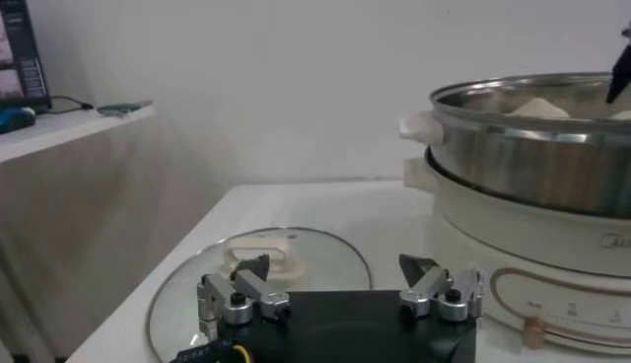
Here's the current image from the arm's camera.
Camera-wise, point <345, 173> or the cover @ <322, 261>, which is closer?
=> the cover @ <322, 261>
need distance point <440, 26> to the cover @ <322, 261>
Give it in inches.
=> about 18.6 in
What is the direct line distance between point <262, 203> and point <428, 84> in inches?
=> about 15.9 in
For this image, determine the depth of point <512, 346>. Give it in inches.
=> about 12.3 in
What's the z-distance of point <440, 26> from the camera in inches?
=> about 23.1 in
